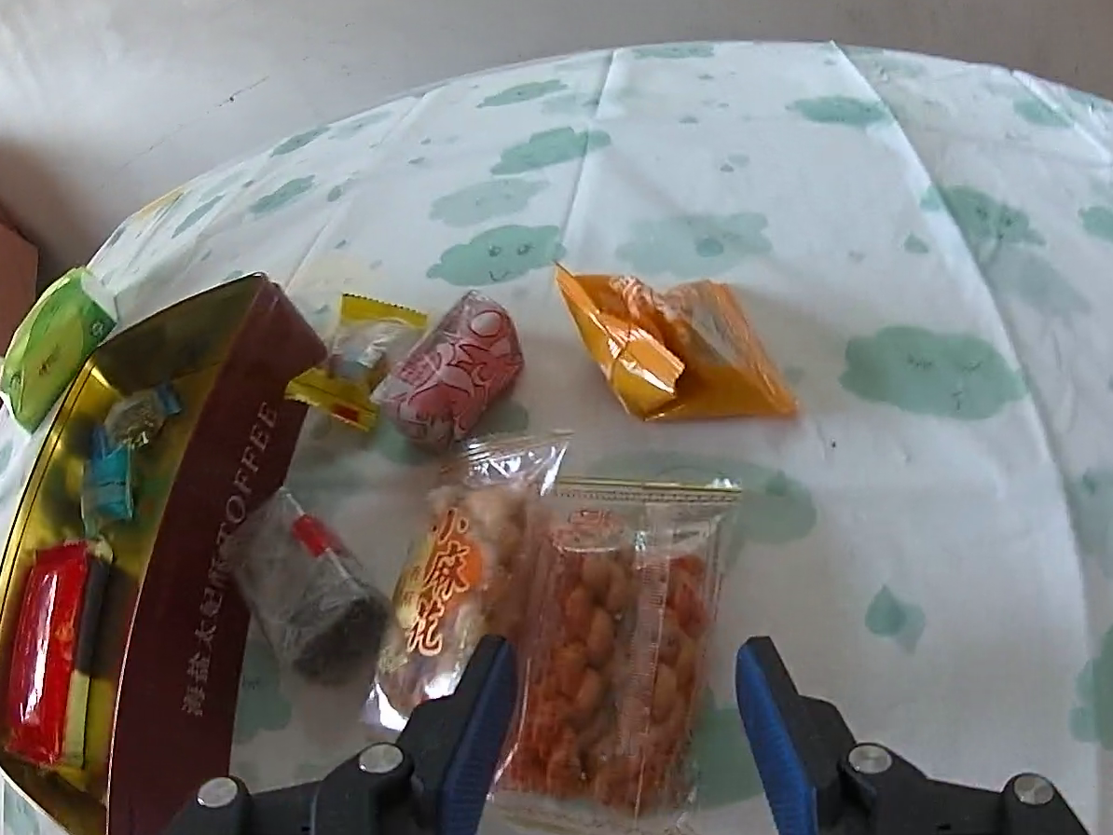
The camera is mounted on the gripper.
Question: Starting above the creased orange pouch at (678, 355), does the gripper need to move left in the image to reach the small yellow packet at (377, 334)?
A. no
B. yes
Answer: B.

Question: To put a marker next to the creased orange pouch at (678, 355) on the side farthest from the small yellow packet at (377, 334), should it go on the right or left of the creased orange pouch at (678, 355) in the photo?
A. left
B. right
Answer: B.

